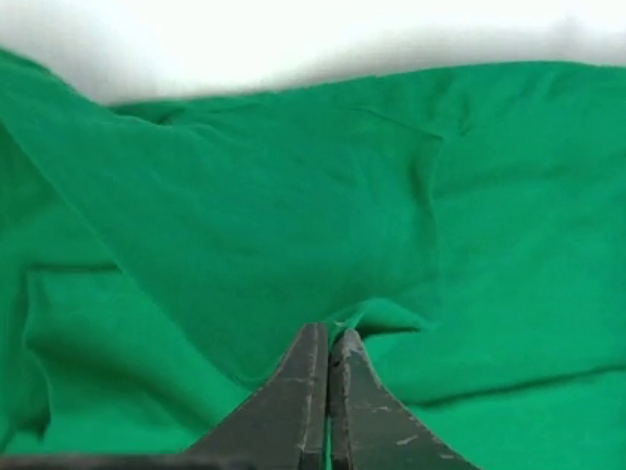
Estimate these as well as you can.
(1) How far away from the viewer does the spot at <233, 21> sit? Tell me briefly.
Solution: Looks like 29.2 centimetres.
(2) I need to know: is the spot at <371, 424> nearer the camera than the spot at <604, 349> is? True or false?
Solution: True.
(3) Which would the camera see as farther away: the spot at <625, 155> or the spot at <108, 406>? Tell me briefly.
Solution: The farther one is the spot at <625, 155>.
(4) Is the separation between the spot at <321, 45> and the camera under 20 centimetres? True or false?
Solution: False.
